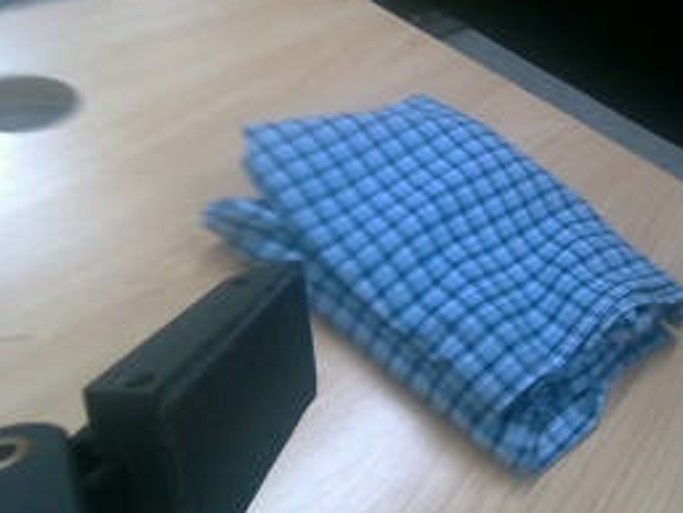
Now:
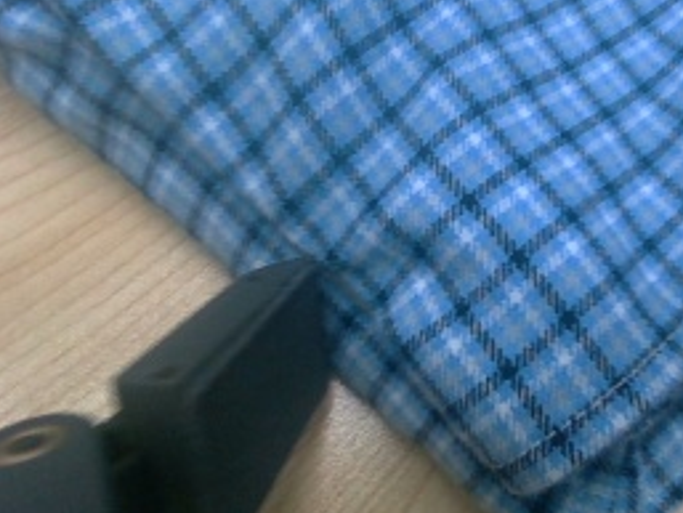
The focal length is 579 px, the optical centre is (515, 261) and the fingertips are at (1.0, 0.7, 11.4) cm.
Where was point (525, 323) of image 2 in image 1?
[493, 350]
